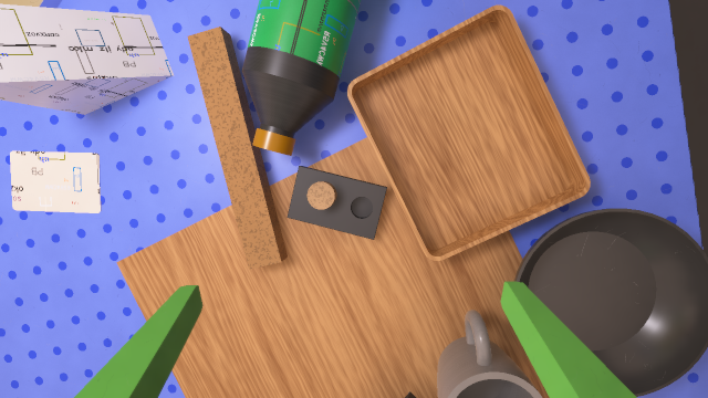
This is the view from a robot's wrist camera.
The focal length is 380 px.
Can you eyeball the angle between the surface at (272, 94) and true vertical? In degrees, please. 56 deg.
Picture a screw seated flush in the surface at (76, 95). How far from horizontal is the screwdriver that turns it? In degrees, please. 0 deg.
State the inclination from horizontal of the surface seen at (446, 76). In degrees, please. 0 deg.
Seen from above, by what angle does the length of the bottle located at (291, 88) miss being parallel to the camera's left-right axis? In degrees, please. 74 deg.
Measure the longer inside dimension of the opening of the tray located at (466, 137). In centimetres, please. 15 centimeters.
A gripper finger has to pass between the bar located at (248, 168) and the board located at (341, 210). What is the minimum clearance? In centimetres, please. 1 centimeter.
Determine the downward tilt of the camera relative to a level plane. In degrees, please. 83 deg.
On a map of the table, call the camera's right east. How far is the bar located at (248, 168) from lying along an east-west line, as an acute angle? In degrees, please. 76 deg.
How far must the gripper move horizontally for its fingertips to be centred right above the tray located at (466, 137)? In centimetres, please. 9 centimeters.
